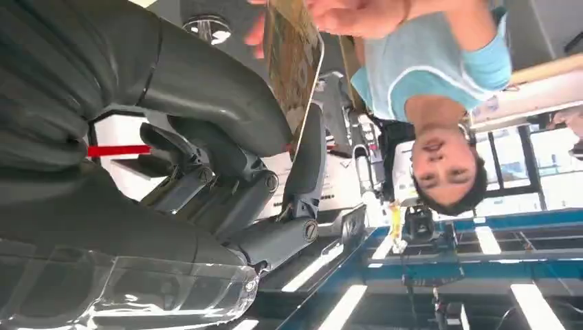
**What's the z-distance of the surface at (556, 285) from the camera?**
332.7 centimeters.

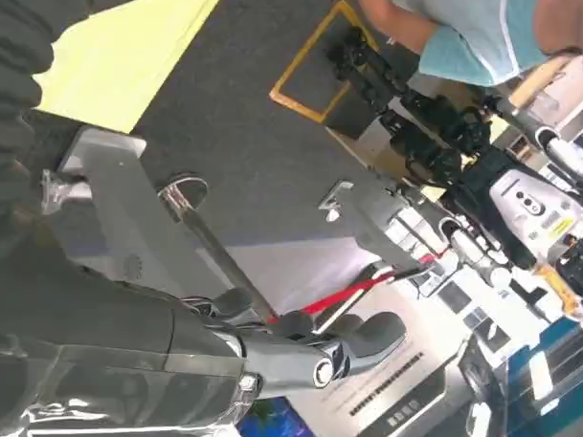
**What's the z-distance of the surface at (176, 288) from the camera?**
127.7 centimeters.

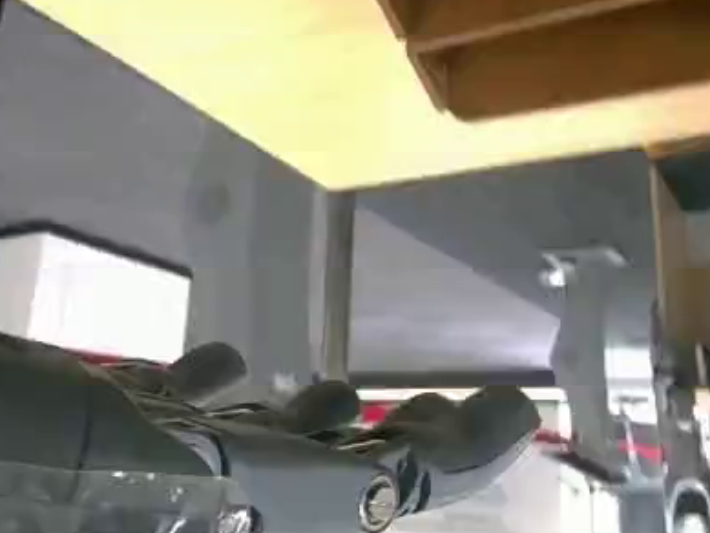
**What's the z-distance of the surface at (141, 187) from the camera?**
292.9 centimeters.

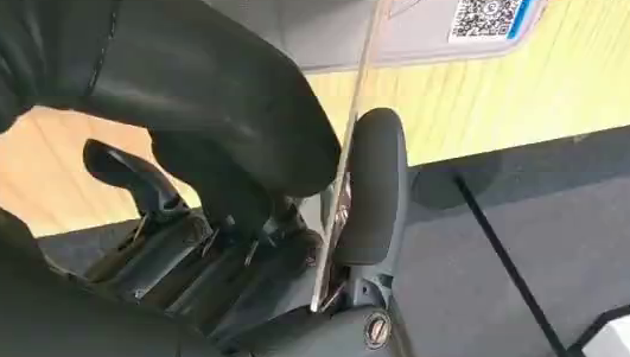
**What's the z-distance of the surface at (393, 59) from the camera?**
15.9 centimeters.

